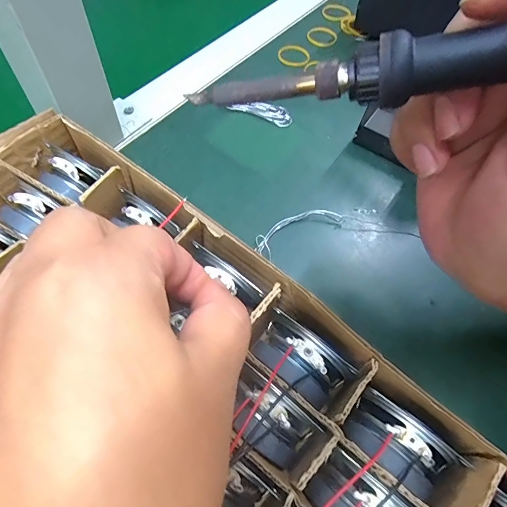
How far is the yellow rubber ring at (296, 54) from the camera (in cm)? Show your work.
Edges: (277, 56), (310, 56)
True size: about 3.3 cm
Size in pixels = 310 - 277 = 33 px
Focal length: about 360 px
Distance from the camera = focal length * true size / size in pixels = 360 * 3.3 / 33 = 36.0 cm
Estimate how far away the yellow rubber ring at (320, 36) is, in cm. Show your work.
Edges: (306, 36), (337, 36)
True size: about 3.3 cm
Size in pixels = 337 - 306 = 31 px
Distance from the camera = focal length * true size / size in pixels = 360 * 3.3 / 31 = 38.3 cm
